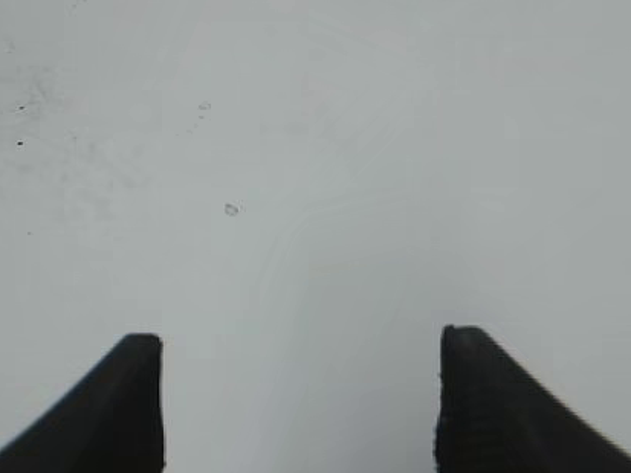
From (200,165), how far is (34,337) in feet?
0.44

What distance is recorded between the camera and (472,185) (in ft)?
1.45

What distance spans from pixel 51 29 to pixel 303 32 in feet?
0.55

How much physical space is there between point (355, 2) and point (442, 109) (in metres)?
0.12

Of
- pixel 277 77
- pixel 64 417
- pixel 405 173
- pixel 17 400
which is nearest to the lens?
pixel 64 417

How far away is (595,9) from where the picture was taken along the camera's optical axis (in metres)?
0.54

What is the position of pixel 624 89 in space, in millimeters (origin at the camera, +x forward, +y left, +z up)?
(494, -202, 97)

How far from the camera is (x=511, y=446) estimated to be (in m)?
0.09

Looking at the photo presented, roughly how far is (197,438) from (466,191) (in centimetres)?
20.8

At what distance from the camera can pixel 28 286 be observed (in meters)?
0.39

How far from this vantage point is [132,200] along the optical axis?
422 millimetres

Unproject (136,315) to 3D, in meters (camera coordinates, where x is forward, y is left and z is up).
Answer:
(0.380, 0.091, -0.040)

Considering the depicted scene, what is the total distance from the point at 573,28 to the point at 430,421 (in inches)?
12.51

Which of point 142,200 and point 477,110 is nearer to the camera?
point 142,200

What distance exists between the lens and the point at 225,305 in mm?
386

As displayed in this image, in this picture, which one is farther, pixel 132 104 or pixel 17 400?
pixel 132 104

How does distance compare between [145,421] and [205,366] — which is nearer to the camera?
[145,421]

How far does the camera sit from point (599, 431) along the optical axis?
356 mm

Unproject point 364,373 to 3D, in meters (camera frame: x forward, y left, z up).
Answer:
(0.368, -0.024, -0.067)

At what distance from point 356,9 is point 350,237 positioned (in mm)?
198

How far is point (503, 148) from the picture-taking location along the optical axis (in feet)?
1.50

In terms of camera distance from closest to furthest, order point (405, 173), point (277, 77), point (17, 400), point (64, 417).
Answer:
point (64, 417), point (17, 400), point (405, 173), point (277, 77)

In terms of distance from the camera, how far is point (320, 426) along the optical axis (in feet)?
1.15
